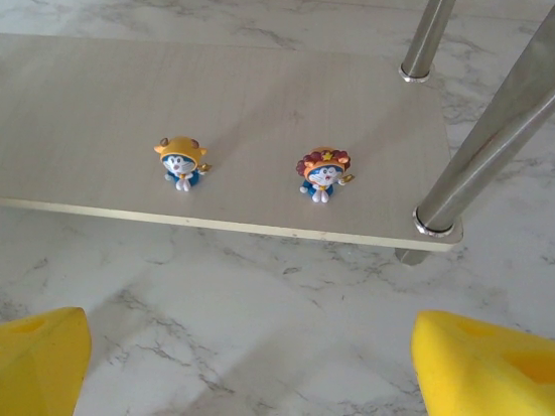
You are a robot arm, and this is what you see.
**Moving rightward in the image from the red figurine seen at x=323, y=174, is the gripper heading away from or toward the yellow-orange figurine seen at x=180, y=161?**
Away from

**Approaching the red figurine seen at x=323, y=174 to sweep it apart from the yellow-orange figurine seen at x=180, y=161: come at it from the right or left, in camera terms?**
Left

